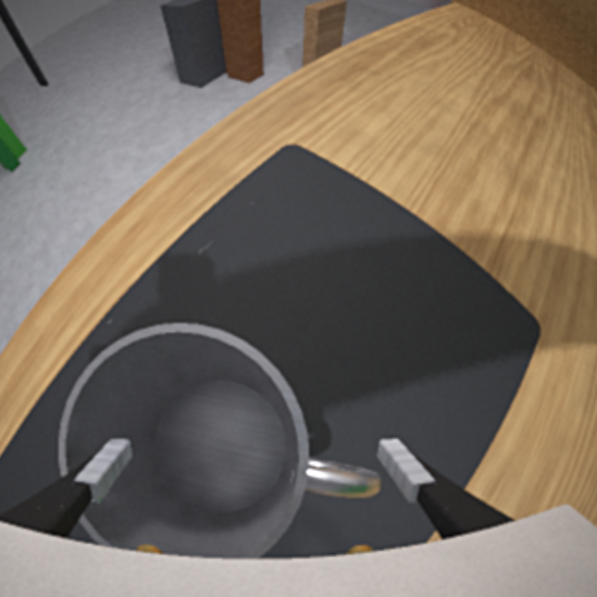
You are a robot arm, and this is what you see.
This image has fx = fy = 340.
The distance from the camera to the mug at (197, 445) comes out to 17 cm.
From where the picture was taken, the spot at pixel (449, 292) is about 23 cm away.
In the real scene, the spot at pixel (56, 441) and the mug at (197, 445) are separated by 10 cm, point to point.
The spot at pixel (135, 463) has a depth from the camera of 14 cm.
